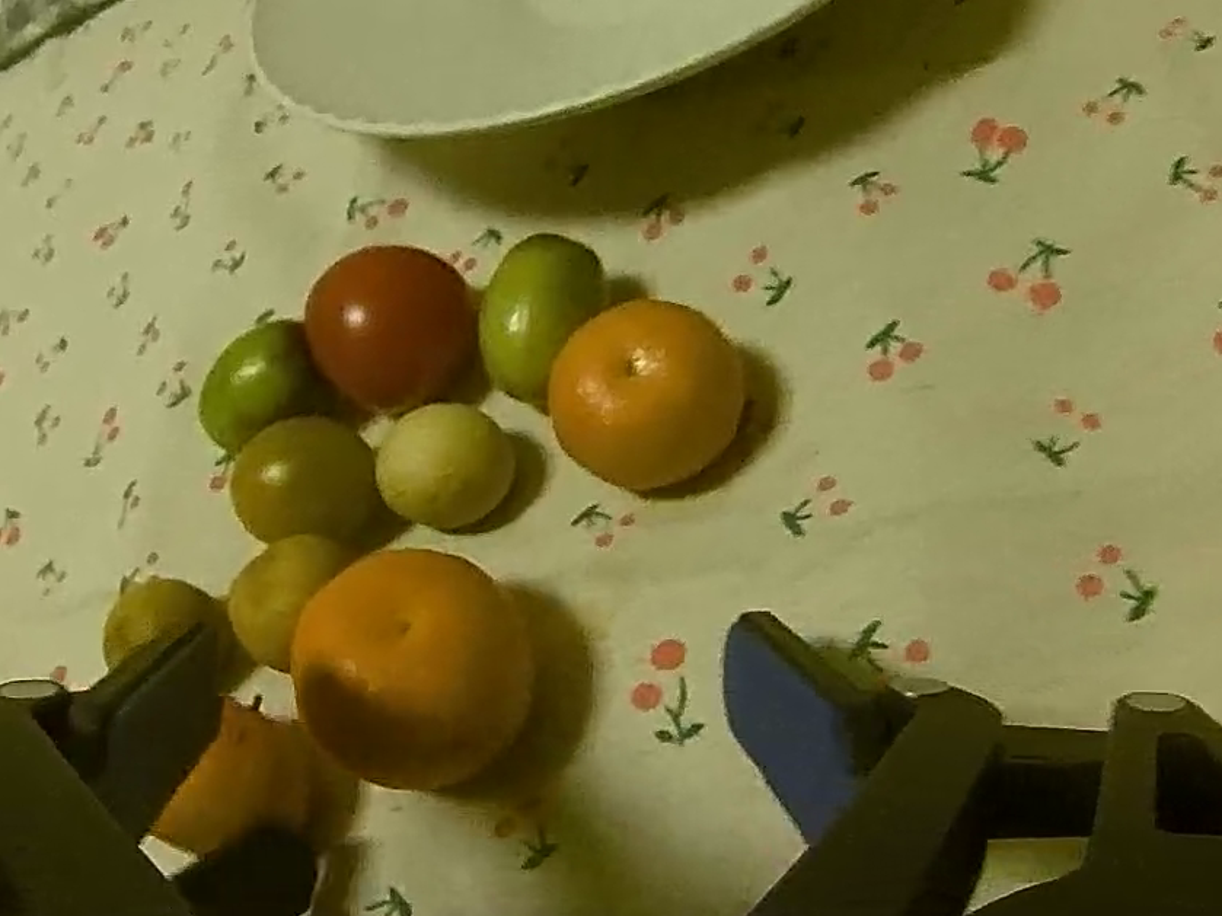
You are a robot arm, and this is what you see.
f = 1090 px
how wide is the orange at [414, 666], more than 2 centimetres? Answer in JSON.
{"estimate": true}

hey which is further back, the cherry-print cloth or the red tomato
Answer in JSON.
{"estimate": "red tomato"}

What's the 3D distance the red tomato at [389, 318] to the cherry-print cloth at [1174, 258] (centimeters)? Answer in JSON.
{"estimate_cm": 15.7}

